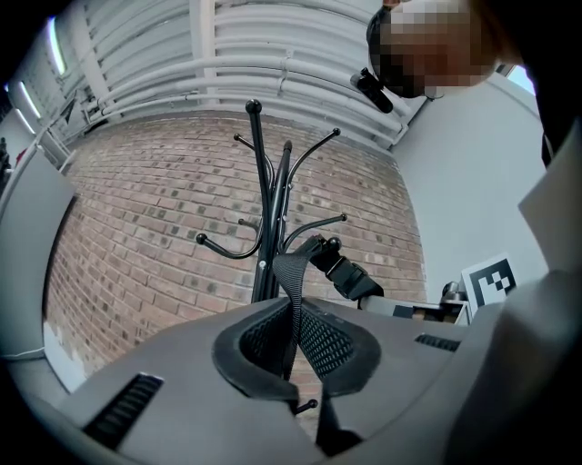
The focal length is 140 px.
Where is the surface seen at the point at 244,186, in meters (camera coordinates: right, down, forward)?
(-0.230, -0.218, 0.628)

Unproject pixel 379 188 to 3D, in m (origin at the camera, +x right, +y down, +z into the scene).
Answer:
(0.609, -0.299, 0.834)

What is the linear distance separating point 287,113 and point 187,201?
108.3 centimetres

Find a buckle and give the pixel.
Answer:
(350, 272)

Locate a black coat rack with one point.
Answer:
(265, 210)

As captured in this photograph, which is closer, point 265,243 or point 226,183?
point 265,243

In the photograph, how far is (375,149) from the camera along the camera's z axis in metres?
1.071

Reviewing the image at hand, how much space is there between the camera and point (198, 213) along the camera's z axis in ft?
1.756

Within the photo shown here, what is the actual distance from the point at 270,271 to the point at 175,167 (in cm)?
84.9

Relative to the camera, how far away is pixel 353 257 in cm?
59.4

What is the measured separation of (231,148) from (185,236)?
22.75 inches

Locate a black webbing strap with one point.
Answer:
(294, 285)

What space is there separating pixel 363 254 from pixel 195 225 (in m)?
0.771

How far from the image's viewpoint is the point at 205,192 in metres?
0.578

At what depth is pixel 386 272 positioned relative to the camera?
59.9 cm

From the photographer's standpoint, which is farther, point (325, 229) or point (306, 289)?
point (325, 229)

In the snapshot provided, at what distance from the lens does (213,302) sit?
42.5cm

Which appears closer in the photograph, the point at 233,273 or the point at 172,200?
the point at 233,273

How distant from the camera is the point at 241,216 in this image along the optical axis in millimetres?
568

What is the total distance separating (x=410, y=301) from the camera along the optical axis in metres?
0.561
